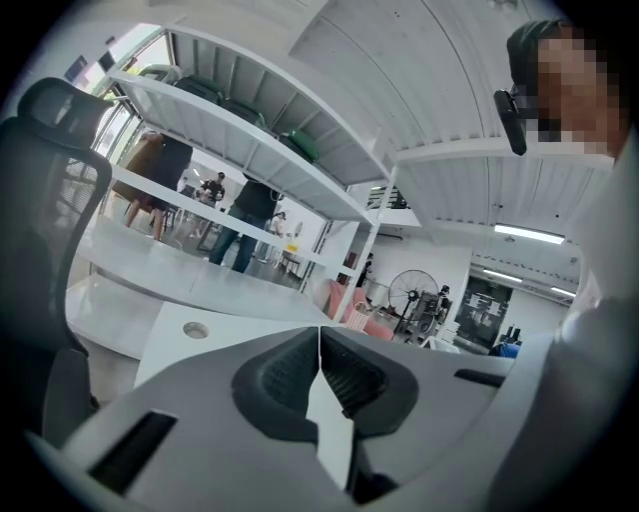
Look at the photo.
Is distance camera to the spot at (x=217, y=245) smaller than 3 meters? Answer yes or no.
yes
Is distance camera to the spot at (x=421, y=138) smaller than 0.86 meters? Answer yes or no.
no
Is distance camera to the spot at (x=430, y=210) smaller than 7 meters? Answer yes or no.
yes
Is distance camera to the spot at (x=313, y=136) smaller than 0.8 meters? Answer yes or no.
no
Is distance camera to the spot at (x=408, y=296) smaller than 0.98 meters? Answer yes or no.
no
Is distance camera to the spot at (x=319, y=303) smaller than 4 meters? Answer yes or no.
yes
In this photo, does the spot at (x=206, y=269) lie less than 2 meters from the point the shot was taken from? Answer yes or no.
yes
